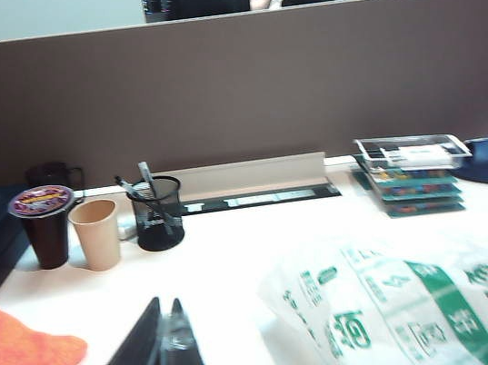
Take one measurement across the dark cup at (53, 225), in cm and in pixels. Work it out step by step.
Actual size ≈ 11.2 cm
Endpoints: (33, 188), (67, 249)
Apparent size = √((67 - 33)² + (249 - 188)²) = 70 px
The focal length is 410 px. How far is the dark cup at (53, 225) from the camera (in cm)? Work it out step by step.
Distance from the camera = focal length · actual size / apparent size = 410 · 11.2 / 70 = 65.6 cm
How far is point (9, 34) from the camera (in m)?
1.910
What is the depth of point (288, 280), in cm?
41.9
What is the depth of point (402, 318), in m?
0.337
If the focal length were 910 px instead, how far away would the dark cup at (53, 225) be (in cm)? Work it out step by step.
Distance from the camera = focal length · actual size / apparent size = 910 · 11.2 / 70 = 145.6 cm
